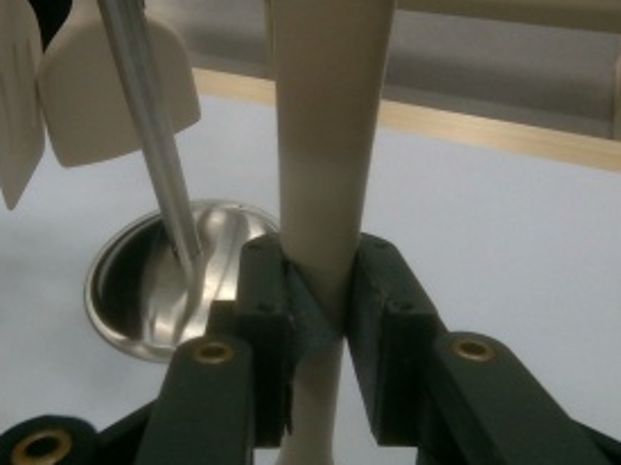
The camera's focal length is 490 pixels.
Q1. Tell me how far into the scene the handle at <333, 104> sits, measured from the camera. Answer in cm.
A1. around 7.5 centimetres

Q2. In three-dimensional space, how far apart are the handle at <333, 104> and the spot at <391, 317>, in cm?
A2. around 3.3 centimetres

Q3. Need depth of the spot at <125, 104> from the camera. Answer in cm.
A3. around 28.0 centimetres

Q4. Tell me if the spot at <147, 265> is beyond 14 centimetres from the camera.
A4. yes

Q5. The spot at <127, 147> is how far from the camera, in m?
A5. around 0.301 metres

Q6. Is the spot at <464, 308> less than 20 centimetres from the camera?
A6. no

